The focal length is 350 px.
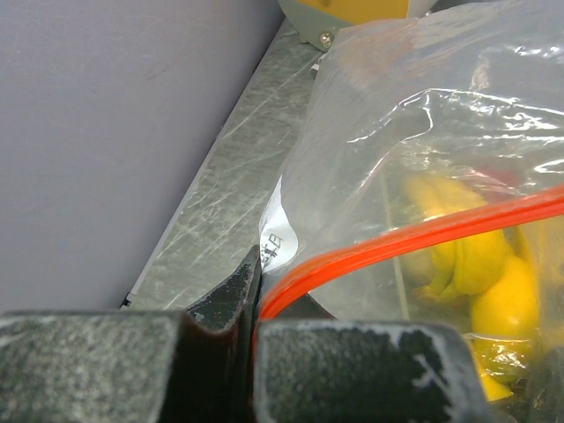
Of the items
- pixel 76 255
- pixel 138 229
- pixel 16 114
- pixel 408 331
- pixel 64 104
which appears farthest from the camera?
pixel 138 229

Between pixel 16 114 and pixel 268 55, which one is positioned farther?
pixel 268 55

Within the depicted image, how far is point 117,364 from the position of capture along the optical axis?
0.031 metres

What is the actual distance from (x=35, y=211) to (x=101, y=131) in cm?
11.0

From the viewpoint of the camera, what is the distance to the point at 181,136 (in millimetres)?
508

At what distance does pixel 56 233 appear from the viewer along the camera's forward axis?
1.238 ft

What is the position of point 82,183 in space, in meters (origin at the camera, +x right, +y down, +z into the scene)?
(-0.224, -0.034, 0.386)

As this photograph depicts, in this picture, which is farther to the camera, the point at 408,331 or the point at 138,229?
the point at 138,229

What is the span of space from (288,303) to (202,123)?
0.498 metres

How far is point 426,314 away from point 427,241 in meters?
0.193

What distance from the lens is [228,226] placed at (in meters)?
0.489

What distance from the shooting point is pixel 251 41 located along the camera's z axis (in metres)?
0.596

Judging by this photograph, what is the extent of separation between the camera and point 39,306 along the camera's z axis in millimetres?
387

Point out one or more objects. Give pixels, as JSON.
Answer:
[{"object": "bag", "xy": [423, 106]}]

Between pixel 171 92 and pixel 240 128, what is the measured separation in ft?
0.404

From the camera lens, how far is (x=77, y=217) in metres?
0.395

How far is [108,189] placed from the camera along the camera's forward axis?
0.422 metres

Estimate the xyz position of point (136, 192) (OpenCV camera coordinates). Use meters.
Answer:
(-0.195, -0.029, 0.463)
